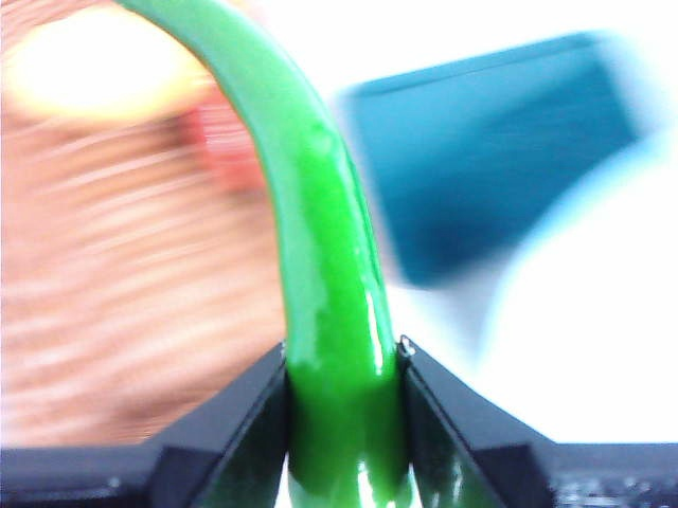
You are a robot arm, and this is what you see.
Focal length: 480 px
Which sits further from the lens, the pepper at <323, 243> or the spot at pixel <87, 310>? the spot at pixel <87, 310>
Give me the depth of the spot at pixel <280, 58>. 12.1 cm
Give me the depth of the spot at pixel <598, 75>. 41.2 cm
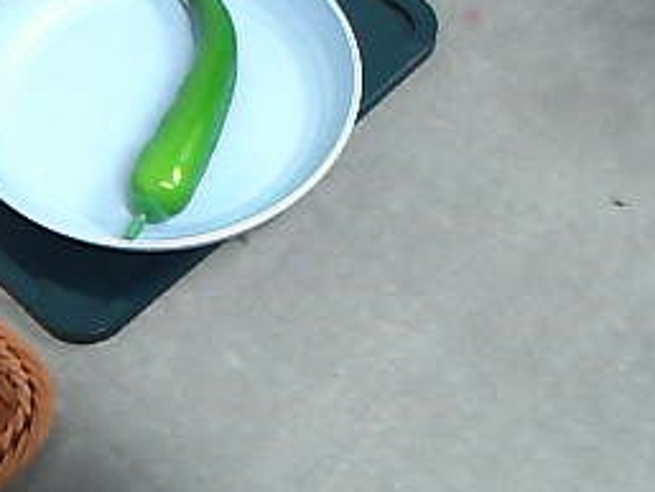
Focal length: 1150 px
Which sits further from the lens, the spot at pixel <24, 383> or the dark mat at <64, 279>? the dark mat at <64, 279>
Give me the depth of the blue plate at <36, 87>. 59.2 cm
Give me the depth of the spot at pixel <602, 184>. 58.1 cm
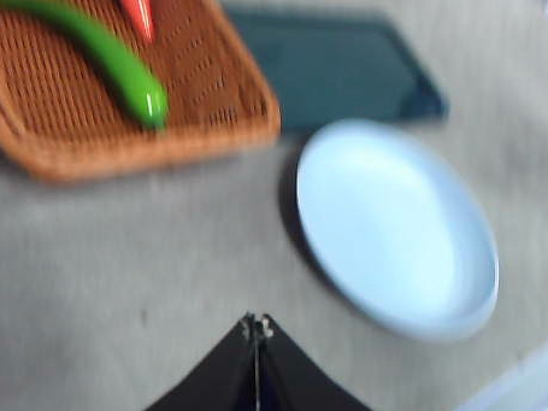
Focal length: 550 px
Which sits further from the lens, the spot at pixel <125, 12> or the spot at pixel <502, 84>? the spot at pixel <502, 84>
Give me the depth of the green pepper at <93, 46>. 38.7 cm
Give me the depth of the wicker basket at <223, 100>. 41.4 cm
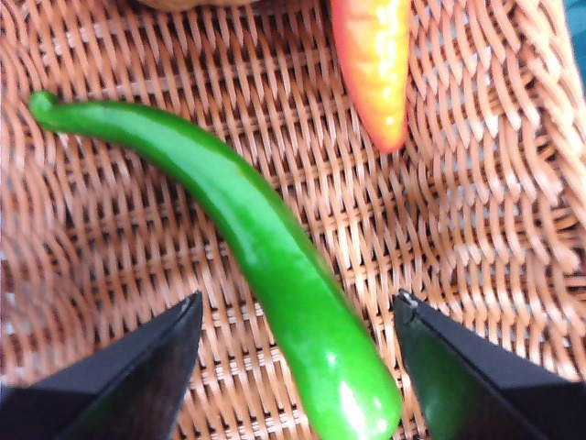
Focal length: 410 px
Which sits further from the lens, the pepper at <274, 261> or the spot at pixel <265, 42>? the spot at pixel <265, 42>
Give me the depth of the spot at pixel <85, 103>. 14.1 cm
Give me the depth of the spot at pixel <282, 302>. 12.9 cm
